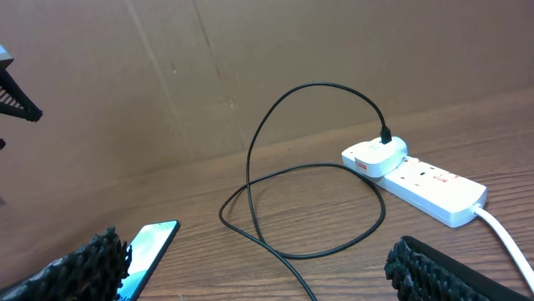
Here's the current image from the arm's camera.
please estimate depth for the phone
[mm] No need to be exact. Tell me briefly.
It's 431 millimetres away.

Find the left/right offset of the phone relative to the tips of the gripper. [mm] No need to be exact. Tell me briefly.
180 millimetres to the left, roughly.

